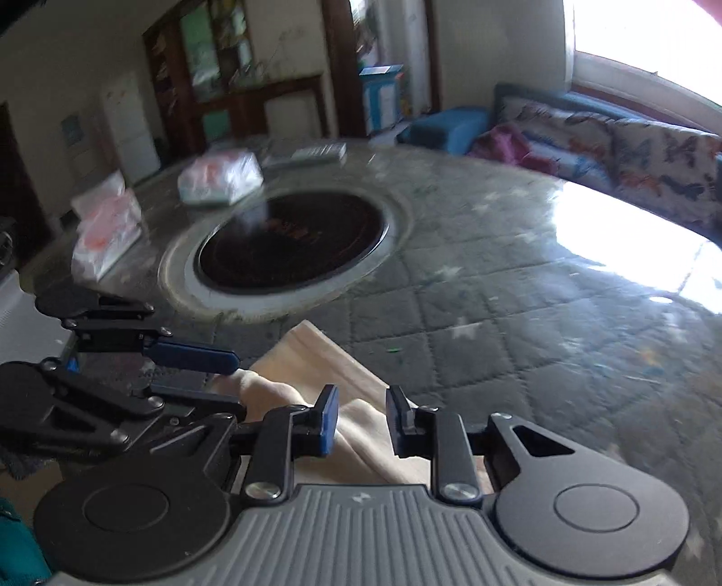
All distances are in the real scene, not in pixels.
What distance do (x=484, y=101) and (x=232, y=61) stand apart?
2.633m

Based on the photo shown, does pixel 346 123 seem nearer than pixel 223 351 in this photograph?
No

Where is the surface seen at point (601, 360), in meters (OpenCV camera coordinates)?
(0.184, 0.038, 0.208)

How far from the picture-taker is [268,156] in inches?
25.05

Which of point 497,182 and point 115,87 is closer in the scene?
point 497,182

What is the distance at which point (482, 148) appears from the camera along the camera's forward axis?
4.272ft

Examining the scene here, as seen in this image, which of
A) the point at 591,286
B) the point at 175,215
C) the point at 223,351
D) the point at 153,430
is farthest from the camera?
the point at 175,215

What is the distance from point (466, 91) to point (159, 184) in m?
1.773

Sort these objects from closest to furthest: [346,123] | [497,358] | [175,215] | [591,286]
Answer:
[497,358]
[591,286]
[175,215]
[346,123]

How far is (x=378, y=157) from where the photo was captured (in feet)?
1.833

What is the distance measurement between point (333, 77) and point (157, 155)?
298.7 cm

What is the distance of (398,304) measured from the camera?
0.905 feet

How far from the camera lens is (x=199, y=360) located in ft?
0.609

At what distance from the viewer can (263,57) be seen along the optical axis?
2166mm

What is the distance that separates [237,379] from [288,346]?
1.85 inches

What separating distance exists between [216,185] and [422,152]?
14.43 inches

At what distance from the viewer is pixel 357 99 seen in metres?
2.263

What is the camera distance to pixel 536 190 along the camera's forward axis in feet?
1.386

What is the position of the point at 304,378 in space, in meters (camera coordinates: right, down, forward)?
(-0.038, 0.044, 0.218)

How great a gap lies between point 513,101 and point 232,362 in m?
1.855

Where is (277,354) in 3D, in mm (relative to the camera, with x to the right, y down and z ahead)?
(-59, 30, 228)

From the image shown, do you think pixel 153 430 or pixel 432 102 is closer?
pixel 153 430

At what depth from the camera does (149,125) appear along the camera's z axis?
346.1 cm
